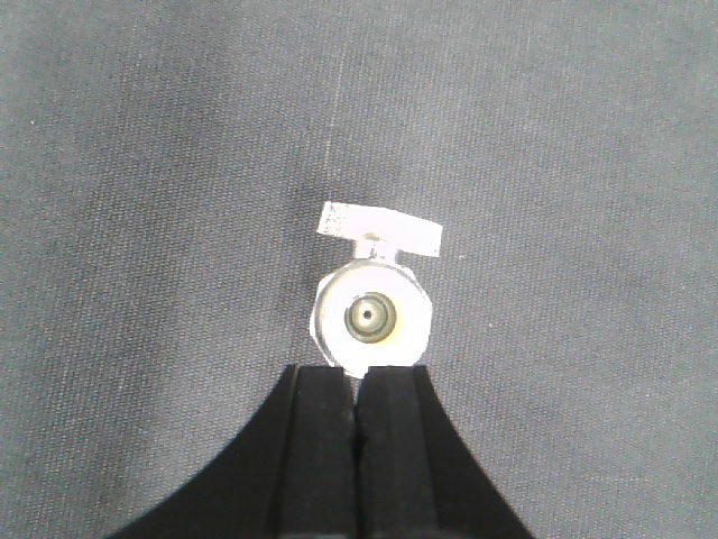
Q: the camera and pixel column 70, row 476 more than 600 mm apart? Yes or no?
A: No
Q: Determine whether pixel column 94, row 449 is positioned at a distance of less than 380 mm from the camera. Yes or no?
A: Yes
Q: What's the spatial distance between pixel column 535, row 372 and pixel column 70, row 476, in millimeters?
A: Straight line: 226 mm.
